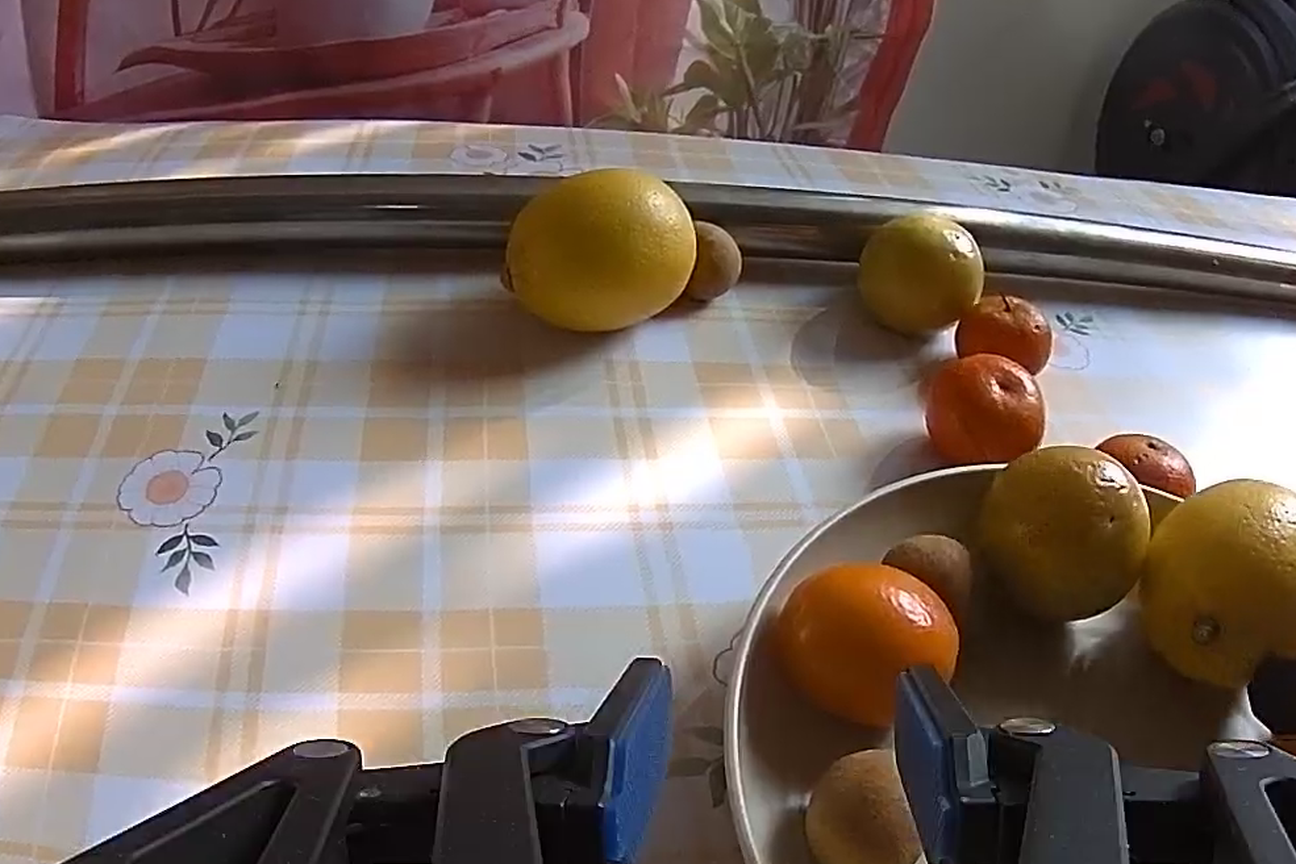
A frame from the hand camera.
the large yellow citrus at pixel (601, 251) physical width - 6.1 centimetres
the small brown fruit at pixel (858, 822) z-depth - 17.7 centimetres
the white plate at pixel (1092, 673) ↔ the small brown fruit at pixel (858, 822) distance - 9.2 centimetres
